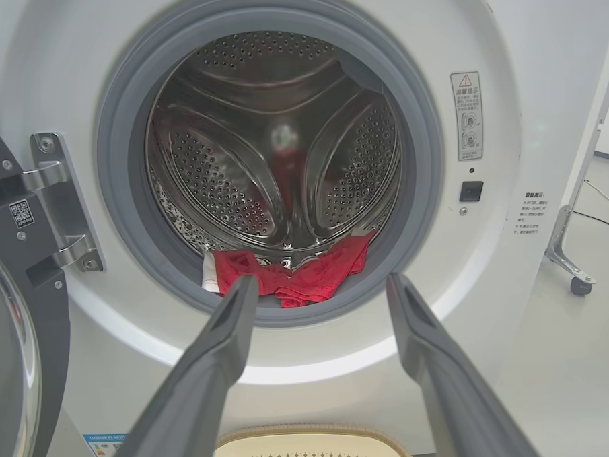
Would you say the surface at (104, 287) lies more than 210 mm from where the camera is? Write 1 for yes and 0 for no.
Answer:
1
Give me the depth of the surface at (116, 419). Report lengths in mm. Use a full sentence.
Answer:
The distance from the camera to the surface at (116, 419) is 426 mm.
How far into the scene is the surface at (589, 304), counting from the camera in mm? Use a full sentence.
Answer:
In camera coordinates, the surface at (589, 304) has a depth of 892 mm.
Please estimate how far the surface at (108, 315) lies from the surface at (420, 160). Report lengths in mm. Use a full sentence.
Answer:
The straight-line distance between the surface at (108, 315) and the surface at (420, 160) is 378 mm.
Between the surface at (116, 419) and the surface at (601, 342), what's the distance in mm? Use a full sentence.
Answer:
The surface at (116, 419) and the surface at (601, 342) sit about 1050 mm from each other.
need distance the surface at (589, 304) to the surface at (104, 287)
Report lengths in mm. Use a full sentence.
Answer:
The 3D distance between the surface at (589, 304) and the surface at (104, 287) comes to 1187 mm.
